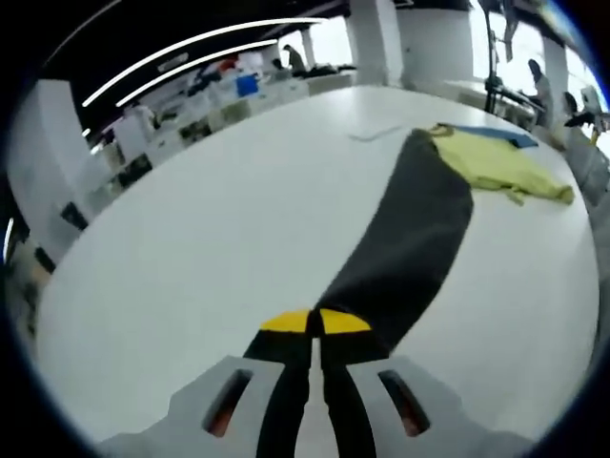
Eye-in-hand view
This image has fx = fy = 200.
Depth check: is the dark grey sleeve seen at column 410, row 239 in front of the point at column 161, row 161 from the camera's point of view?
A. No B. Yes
B
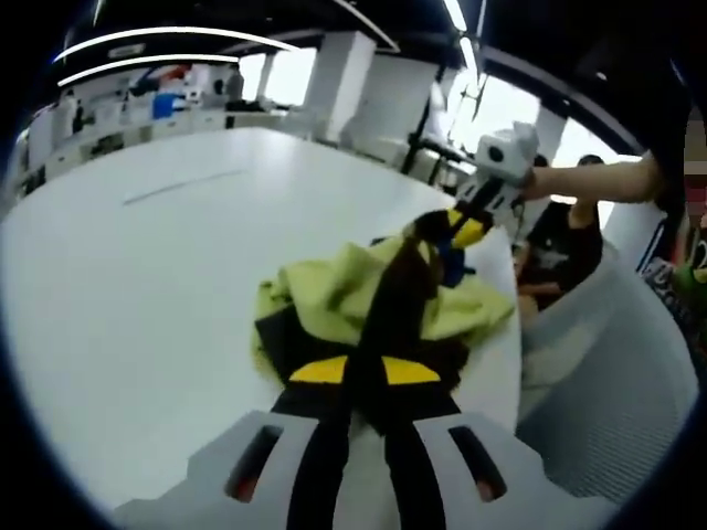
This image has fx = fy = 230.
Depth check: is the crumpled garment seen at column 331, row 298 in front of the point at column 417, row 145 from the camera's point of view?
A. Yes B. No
A
